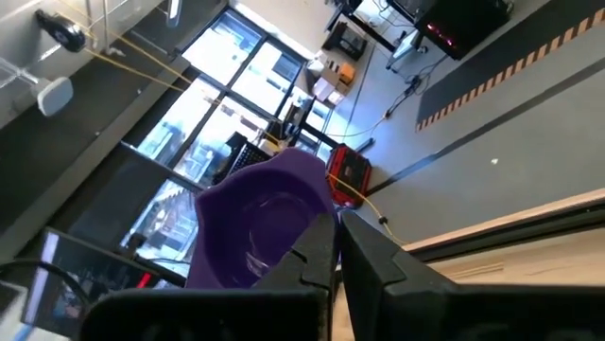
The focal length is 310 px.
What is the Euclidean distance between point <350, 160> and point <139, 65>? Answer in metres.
2.810 m
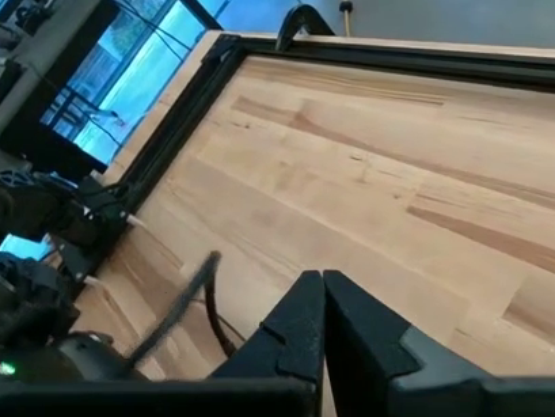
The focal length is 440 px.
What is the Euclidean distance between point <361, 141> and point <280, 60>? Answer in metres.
0.238 m
